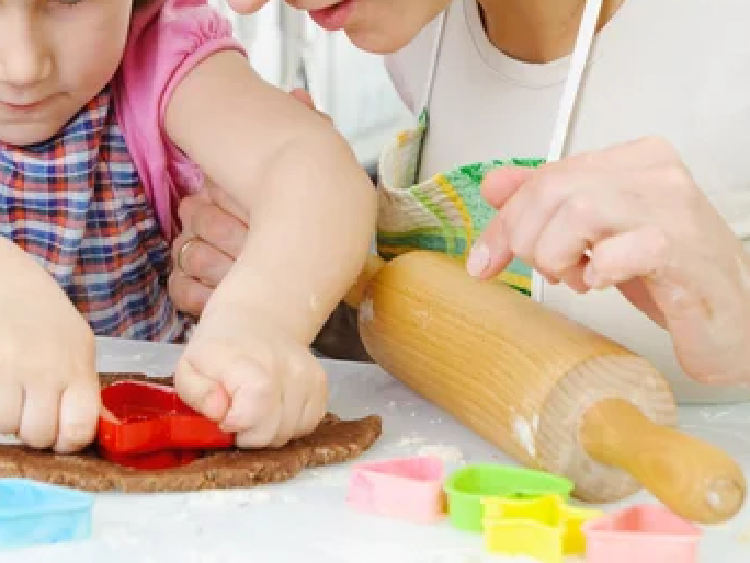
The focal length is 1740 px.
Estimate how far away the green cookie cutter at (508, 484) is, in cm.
81.9
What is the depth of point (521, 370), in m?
0.865
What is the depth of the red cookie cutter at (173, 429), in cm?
86.4
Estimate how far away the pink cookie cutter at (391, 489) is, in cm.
80.6
